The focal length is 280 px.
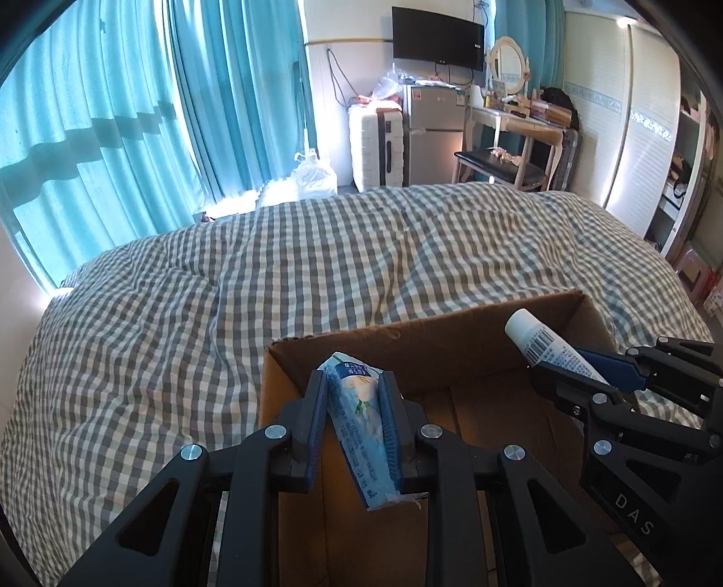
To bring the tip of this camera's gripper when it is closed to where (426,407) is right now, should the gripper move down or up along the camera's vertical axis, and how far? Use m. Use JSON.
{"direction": "down", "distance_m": 0.048}

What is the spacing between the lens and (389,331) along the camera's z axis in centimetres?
15.4

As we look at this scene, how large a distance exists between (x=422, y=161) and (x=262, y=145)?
115.4 cm

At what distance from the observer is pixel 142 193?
3.251 feet

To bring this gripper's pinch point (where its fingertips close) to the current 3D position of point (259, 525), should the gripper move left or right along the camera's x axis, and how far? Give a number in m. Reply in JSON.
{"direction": "left", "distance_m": 0.019}

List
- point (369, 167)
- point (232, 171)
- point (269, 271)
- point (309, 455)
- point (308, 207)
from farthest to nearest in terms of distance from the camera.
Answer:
point (232, 171)
point (369, 167)
point (308, 207)
point (269, 271)
point (309, 455)

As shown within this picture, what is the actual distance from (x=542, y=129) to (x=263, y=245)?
1.385 m

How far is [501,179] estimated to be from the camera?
1.146 m

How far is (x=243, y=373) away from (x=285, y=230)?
0.733 feet

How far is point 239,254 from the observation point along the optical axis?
361 mm

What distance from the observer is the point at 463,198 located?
15.43 inches

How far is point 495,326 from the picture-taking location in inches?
6.35

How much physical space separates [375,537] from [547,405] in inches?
7.26

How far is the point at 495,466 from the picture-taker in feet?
0.216

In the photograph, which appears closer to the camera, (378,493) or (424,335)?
(378,493)

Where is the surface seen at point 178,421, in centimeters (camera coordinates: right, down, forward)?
(-16.2, 10.5, 21.0)

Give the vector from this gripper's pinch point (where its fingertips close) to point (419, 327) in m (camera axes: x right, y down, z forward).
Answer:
(0.039, -0.025, 0.024)

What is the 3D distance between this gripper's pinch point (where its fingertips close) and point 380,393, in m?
0.025

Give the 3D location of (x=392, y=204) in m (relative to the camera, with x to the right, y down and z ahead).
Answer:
(0.066, -0.170, 0.420)

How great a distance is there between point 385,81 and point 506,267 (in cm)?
175.7

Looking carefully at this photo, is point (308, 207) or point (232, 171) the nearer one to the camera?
point (308, 207)

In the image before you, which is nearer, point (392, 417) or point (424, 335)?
point (392, 417)

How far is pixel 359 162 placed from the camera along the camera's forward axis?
1.585 m

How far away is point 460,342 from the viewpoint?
17.0 centimetres

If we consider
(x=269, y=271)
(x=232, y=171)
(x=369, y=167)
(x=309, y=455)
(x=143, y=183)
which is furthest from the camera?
(x=232, y=171)

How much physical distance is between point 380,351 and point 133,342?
0.279m

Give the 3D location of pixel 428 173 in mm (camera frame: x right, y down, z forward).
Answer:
(517, -915, 1648)
